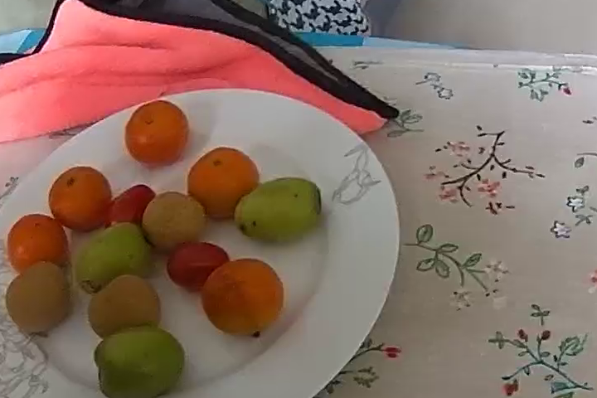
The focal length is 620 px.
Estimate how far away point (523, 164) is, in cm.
30.4
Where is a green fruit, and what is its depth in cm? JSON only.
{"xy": [142, 362], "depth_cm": 21.4}
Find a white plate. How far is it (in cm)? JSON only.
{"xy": [239, 385], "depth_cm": 22.7}
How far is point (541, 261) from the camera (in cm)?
27.1
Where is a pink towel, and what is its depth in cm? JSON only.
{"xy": [95, 67], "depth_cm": 32.8}
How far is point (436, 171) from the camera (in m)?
0.303
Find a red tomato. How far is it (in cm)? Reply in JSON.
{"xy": [192, 261], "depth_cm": 25.0}
